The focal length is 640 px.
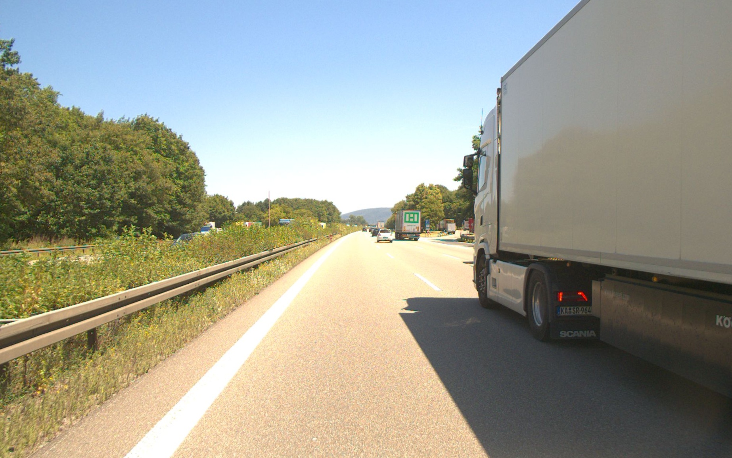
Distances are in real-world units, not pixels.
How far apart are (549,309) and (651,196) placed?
125 inches

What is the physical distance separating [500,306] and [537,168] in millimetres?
3215

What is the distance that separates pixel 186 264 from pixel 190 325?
256 cm

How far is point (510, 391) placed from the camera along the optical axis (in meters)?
6.08

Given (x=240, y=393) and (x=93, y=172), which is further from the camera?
(x=93, y=172)

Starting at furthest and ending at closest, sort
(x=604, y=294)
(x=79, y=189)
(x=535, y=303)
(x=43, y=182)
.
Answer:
(x=79, y=189)
(x=43, y=182)
(x=535, y=303)
(x=604, y=294)

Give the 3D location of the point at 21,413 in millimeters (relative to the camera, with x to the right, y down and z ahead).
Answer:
(-2896, 1475, 5408)

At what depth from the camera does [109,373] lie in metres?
6.71

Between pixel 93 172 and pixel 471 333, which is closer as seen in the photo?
pixel 471 333

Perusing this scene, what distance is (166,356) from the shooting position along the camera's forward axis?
7701 millimetres

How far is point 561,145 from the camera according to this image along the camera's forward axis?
8.07 metres

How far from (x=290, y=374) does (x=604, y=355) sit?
145 inches

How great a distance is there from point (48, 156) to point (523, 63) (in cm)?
4736

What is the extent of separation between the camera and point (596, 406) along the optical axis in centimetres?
565

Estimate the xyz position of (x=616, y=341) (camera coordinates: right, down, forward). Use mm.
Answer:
(2864, 1225, 7339)

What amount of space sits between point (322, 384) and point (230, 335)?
304 centimetres

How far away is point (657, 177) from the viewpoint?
5.59 meters

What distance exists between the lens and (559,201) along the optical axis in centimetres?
814

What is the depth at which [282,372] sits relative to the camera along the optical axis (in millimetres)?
6859

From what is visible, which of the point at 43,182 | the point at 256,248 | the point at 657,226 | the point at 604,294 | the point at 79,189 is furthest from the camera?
the point at 79,189

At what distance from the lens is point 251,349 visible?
27.6 feet

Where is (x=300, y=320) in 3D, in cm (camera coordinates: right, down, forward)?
(-108, 145, 1067)

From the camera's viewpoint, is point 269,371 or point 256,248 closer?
point 269,371
